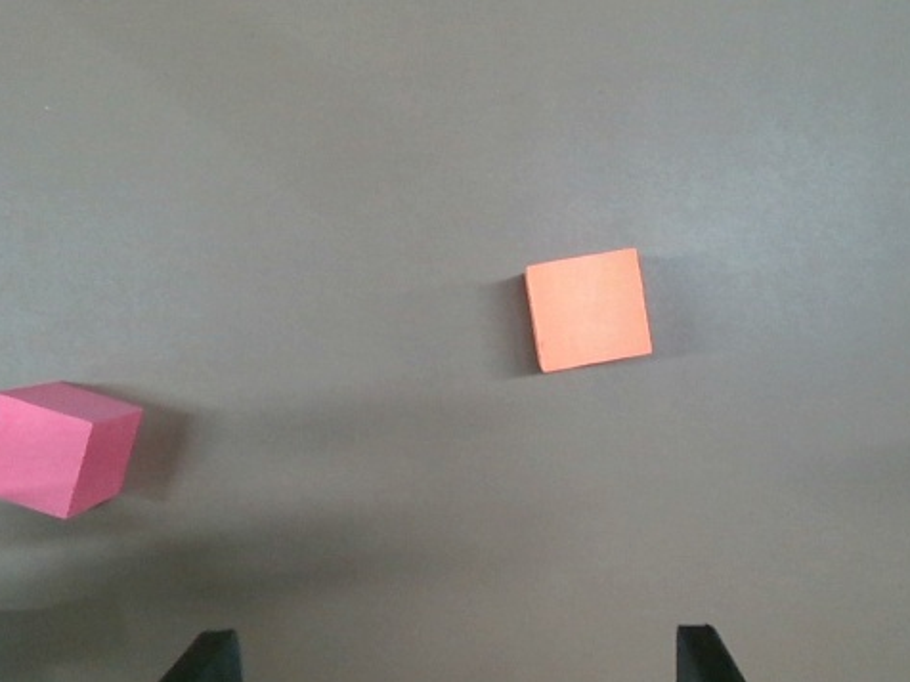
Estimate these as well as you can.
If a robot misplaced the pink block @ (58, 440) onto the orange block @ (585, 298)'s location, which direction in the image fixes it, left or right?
Left.

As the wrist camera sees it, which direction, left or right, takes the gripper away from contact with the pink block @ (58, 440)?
Right.

